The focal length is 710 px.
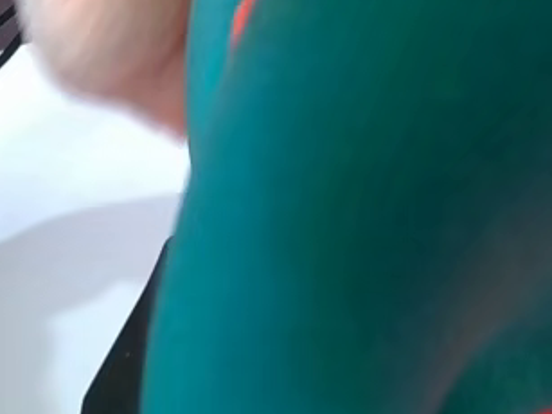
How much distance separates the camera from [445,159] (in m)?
0.06

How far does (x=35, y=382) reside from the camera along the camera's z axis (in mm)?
361

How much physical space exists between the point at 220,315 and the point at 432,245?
18mm

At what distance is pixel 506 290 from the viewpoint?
0.07 metres

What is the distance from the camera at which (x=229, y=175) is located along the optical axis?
0.179ft

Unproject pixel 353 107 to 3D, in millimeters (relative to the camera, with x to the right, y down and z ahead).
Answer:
(6, -7, 53)

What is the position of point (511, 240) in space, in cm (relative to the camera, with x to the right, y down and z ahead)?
(2.0, 0.3, 6.3)

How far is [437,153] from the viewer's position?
5.6 centimetres

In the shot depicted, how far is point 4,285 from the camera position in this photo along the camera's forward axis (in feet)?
1.40

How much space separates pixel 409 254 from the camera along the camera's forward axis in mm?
58

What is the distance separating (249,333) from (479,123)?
24 mm

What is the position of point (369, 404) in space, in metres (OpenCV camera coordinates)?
(0.007, 0.016, 0.059)

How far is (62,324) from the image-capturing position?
392 mm

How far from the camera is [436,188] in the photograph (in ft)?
0.19

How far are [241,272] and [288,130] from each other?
0.45 inches

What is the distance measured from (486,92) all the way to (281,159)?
1.6 centimetres
